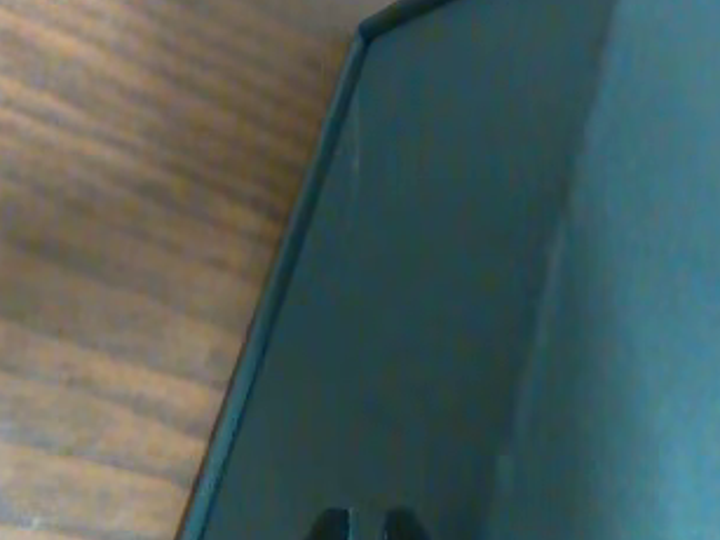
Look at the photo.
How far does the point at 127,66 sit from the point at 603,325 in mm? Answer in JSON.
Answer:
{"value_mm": 105}
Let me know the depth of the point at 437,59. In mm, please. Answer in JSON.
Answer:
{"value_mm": 156}
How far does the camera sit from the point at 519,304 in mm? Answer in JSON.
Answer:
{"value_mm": 111}
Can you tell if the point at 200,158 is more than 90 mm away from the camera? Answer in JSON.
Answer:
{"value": true}
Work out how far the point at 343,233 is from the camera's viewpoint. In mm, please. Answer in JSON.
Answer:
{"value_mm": 159}
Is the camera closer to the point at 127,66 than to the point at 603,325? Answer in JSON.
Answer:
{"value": false}
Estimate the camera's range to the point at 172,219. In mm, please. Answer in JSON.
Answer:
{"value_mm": 159}
